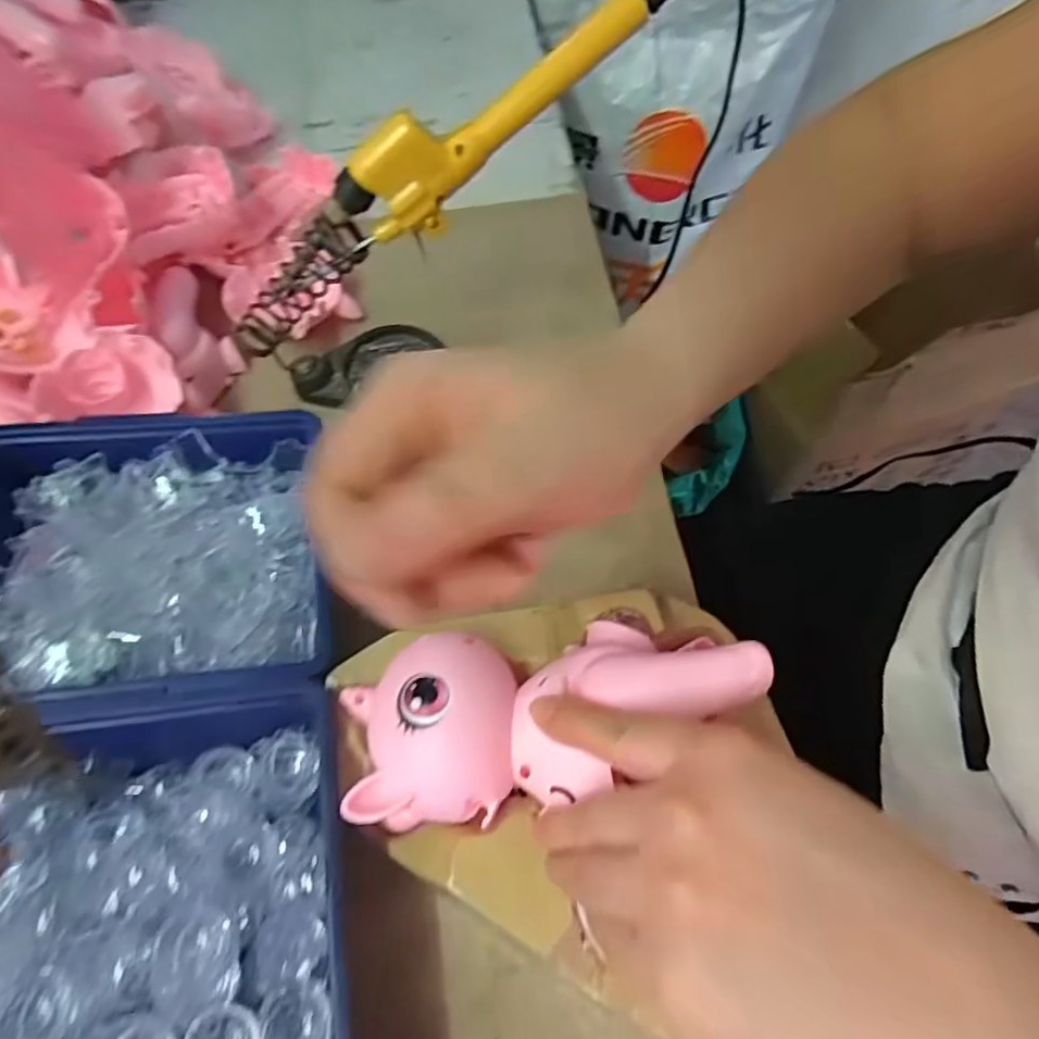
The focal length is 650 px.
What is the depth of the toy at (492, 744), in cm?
24.3
